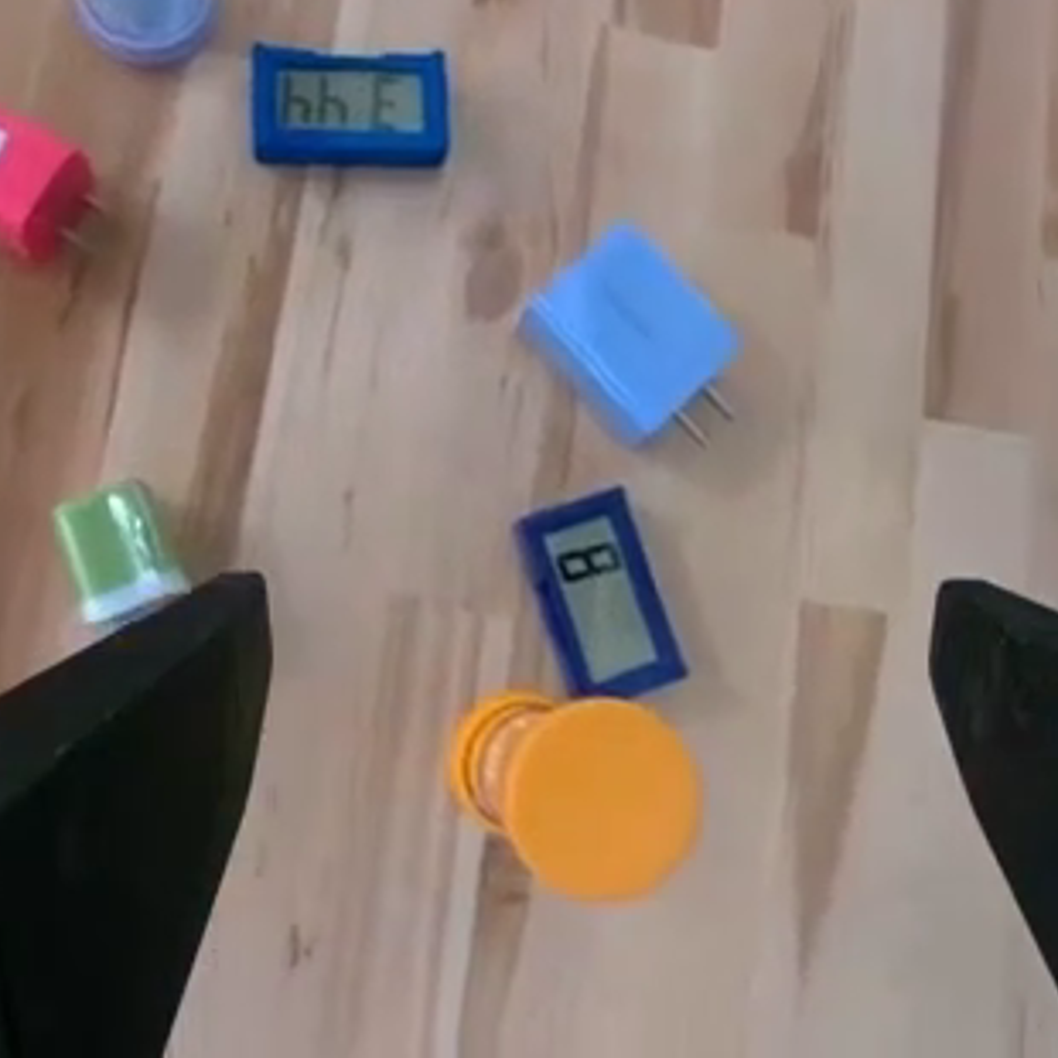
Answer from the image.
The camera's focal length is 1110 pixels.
To reach the dark blue clock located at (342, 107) from the image centre, should the gripper move away from or towards the image's left edge?
Answer: Towards.
Which direction, right or left, would you tug the dark blue clock to get it farther from the middle of the image?
Answer: Left.
